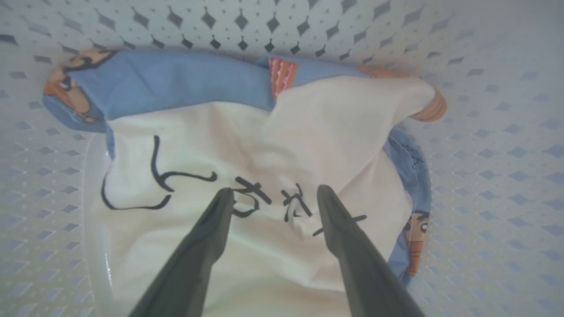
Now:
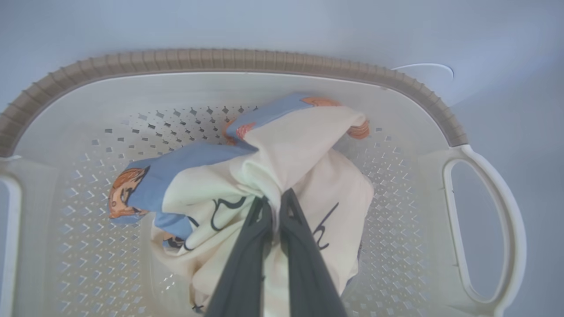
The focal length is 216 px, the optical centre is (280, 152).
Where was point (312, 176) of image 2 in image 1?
moved
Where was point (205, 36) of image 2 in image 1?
out of view
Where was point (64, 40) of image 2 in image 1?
out of view
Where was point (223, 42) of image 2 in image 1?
out of view
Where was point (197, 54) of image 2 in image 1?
out of view
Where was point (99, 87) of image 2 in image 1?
out of view
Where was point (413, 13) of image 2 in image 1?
out of view
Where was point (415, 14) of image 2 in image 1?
out of view
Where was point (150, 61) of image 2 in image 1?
out of view
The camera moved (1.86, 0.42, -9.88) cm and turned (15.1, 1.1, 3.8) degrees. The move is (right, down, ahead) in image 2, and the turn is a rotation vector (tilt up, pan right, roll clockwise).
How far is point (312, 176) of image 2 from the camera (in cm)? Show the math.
Same point in image 1: it moved, so can't triangulate
Estimated depth ~ 10.4 cm
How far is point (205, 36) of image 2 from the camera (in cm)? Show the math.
Same point in image 1: out of view, so can't triangulate
Estimated depth ~ 11.9 cm
